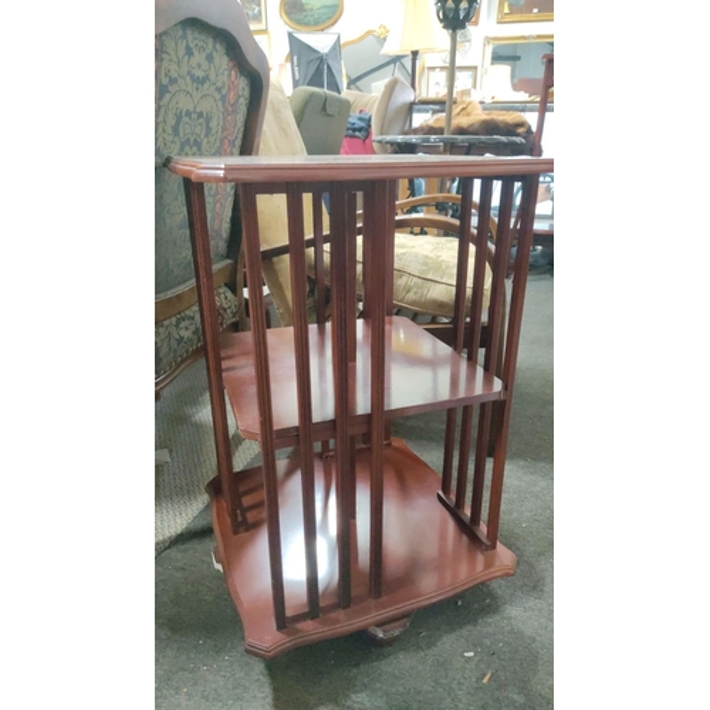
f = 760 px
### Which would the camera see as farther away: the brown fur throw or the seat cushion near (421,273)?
the brown fur throw

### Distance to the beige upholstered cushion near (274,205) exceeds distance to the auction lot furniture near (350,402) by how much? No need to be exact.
0.8 metres

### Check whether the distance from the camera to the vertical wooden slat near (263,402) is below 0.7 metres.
nope

